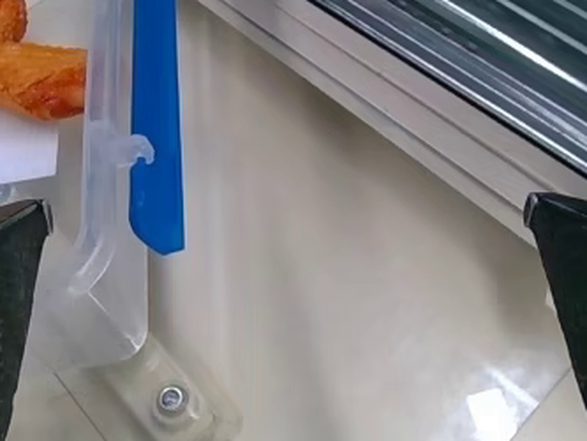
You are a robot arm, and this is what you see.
* **viewer distance to pixel (175, 316):** 9.5 in
* **distance camera to pixel (258, 258):** 9.8 in
* **depth at pixel (30, 288):** 3.7 in
